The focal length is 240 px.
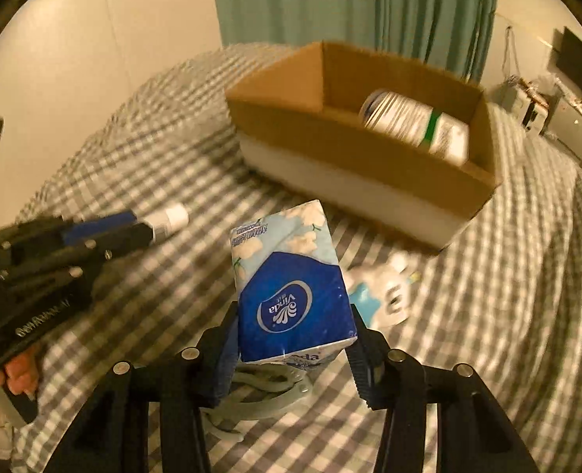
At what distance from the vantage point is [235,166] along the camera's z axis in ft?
0.852

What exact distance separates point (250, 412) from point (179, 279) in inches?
4.66

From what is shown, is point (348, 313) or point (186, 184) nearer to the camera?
point (348, 313)

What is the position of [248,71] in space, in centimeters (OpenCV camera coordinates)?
(-8.6, -33.3, 40.2)

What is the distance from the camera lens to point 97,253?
104 millimetres

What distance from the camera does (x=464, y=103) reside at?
0.196 metres

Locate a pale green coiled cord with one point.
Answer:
(263,386)

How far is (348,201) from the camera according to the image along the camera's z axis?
0.642 ft

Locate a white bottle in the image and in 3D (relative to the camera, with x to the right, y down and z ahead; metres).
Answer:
[411,120], at (0.092, -0.090, 0.154)

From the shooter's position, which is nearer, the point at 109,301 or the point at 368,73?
the point at 109,301

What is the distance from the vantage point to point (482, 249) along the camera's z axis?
0.613 ft

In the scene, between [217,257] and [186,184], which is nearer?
[217,257]

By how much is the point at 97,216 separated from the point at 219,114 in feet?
0.770

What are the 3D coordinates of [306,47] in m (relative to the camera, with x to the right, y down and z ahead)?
(0.017, -0.227, 0.224)

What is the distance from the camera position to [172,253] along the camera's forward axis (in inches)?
7.72

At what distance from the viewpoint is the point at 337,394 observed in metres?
0.135

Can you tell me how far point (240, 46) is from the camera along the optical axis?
1.499ft

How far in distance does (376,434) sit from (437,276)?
140 millimetres

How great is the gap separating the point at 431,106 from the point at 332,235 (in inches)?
8.25
